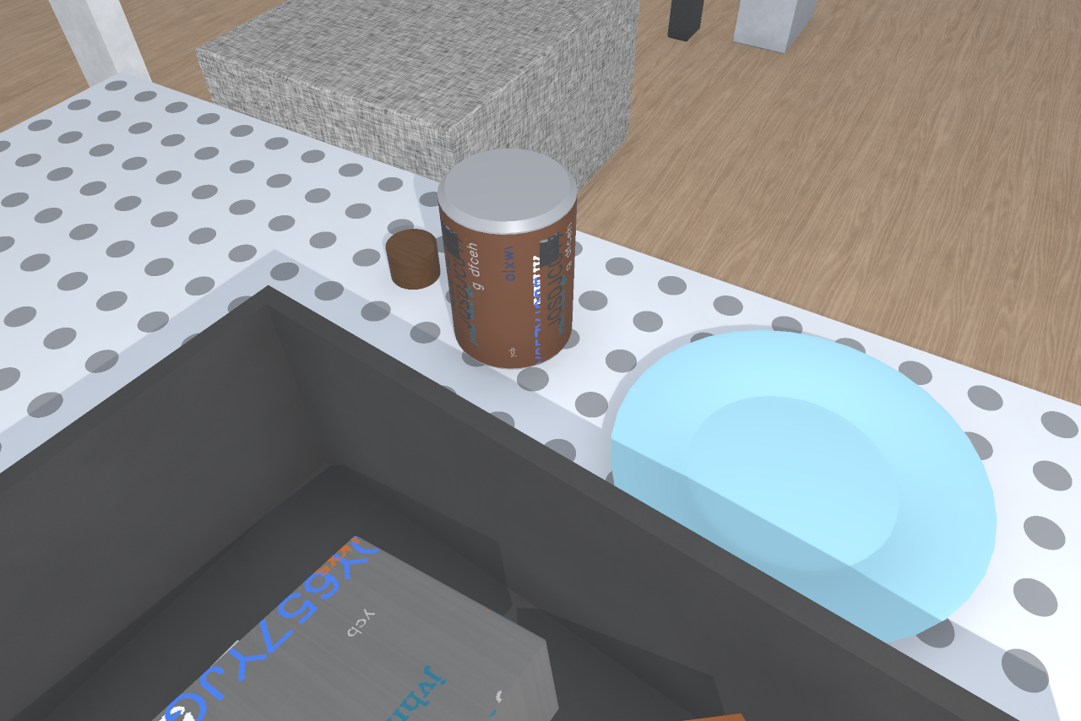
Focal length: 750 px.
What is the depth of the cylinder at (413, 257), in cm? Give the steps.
Real size ≈ 4.0 cm
Edges: (408, 230), (419, 289)
Size in the image = √((419 − 408)² + (289 − 230)²) = 60 px
Depth = focal length × real size ÷ size in the image = 750 × 4.0 ÷ 60 = 50.0 cm
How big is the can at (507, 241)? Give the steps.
Real size ≈ 12.5 cm
Edges: (507, 149), (507, 368)
Size in the image = 368 − 149 = 219 px
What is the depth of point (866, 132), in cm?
176.7
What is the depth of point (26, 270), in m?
0.518
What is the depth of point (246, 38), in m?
1.294
